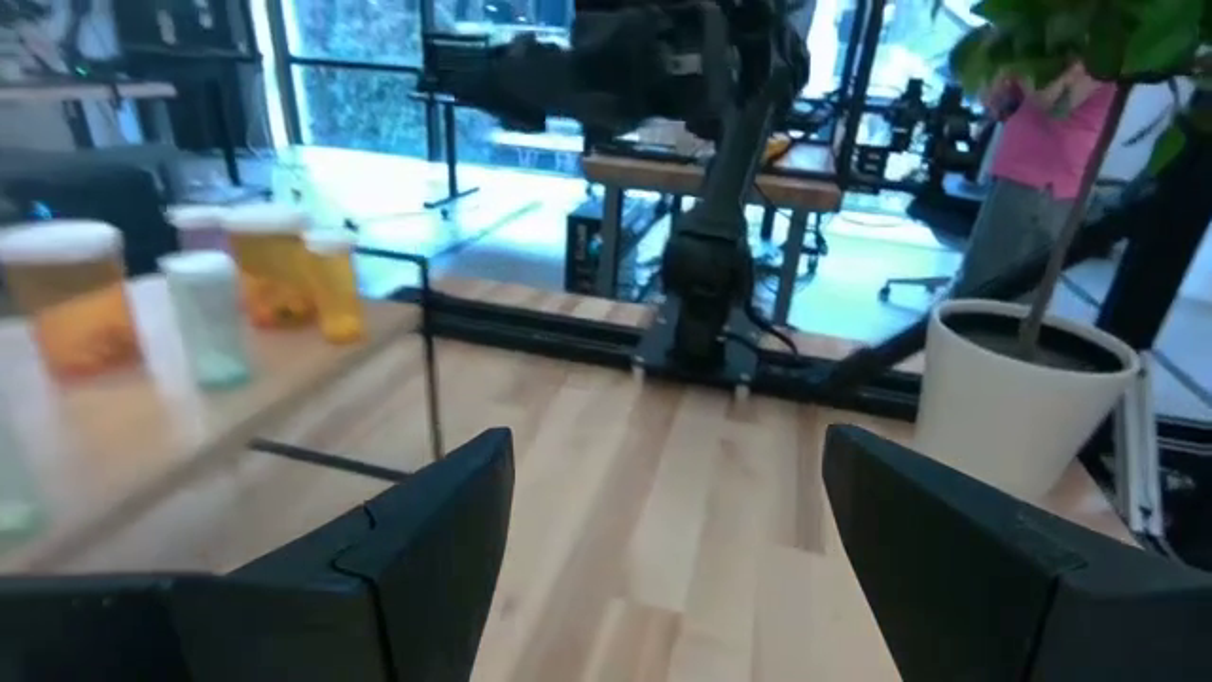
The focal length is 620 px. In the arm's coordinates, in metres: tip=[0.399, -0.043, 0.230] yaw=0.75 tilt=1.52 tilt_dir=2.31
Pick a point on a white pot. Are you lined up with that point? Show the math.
White pot: at (1012, 413)
Going straight down, the gripper lands: below the picture
Error right in the picture ≈ 0.271 m
Error up in the picture ≈ 0.264 m
Picture right, in the arm's axes = (cos(yaw), sin(yaw)) = (cos(0.75), sin(0.75)) = (0.732, 0.682)
Picture up, in the arm's axes = (-sin(yaw), cos(yaw)) = (-0.682, 0.732)
Move = error right · picture right + error up · picture up = 0.271 · (0.732, 0.682) + 0.264 · (-0.682, 0.732) = (0.018, 0.378) m
Target = tip + move = (0.399, -0.043) + (0.018, 0.378) = (0.417, 0.335) m
Length of the move = √(0.018² + 0.378²) = 0.378 m
Lined up (within 0.02 m)? 0.378 ≥ 0.02, so no
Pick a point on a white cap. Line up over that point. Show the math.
White cap: at (250, 218)
Going straight down, the gripper lands: below the picture
Error right in the picture ≈ -0.210 m
Error up in the picture ≈ 0.247 m
Picture right, in the arm's axes = (cos(yaw), sin(yaw)) = (cos(0.75), sin(0.75)) = (0.732, 0.682)
Picture up, in the arm's axes = (-sin(yaw), cos(yaw)) = (-0.682, 0.732)
Move = error right · picture right + error up · picture up = -0.210 · (0.732, 0.682) + 0.247 · (-0.682, 0.732) = (-0.322, 0.038) m
Target = tip + move = (0.399, -0.043) + (-0.322, 0.038) = (0.077, -0.005) m
Length of the move = √((-0.322)² + 0.038²) = 0.324 m
Already lined up (within 0.02 m)? 0.324 ≥ 0.02, so no
